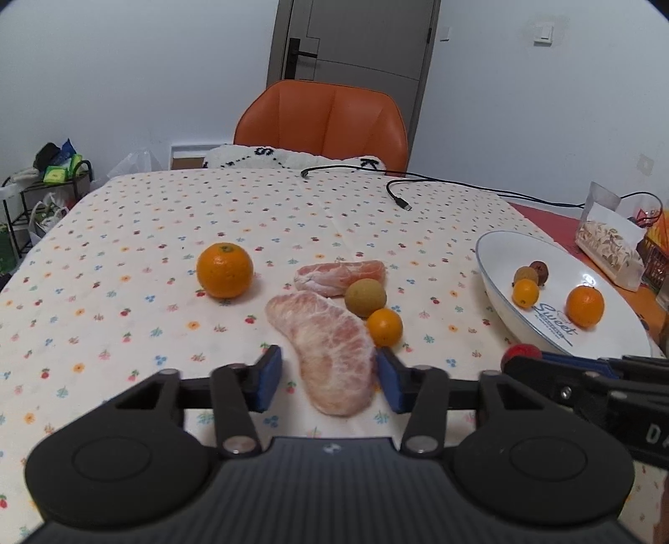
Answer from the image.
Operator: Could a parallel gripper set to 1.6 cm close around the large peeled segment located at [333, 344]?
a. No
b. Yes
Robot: a
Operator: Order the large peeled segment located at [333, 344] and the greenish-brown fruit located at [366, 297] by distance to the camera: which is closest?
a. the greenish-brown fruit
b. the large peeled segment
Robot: b
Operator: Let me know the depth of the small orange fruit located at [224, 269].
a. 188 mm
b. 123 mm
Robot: a
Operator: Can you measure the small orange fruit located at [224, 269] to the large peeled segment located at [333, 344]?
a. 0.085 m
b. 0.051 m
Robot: a
